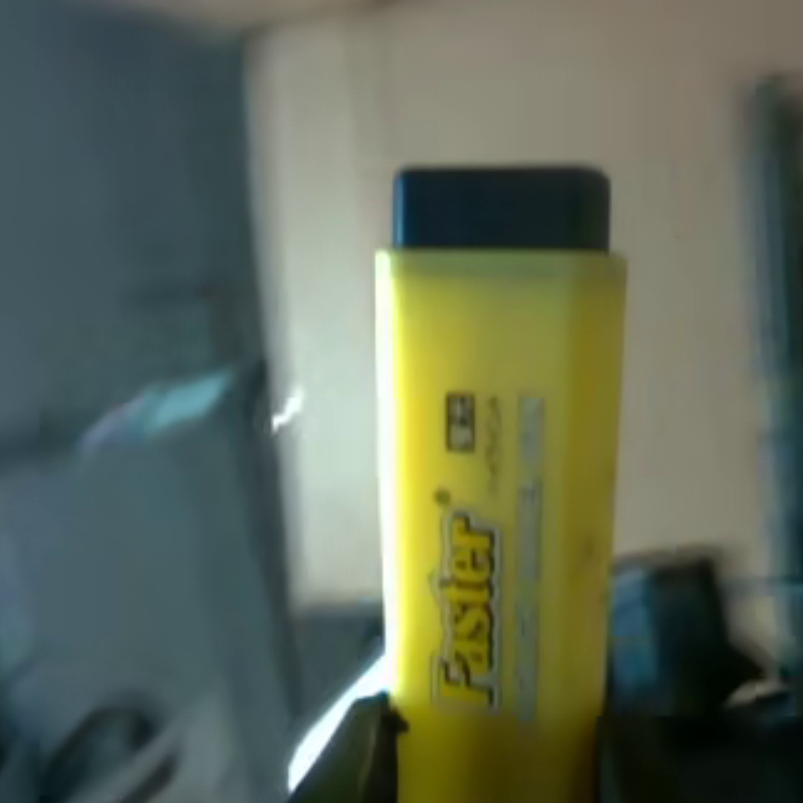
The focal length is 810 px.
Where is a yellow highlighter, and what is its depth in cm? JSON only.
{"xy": [495, 498], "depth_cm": 8.0}
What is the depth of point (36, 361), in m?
0.93
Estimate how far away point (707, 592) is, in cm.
34.9
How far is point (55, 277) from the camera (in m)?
0.94
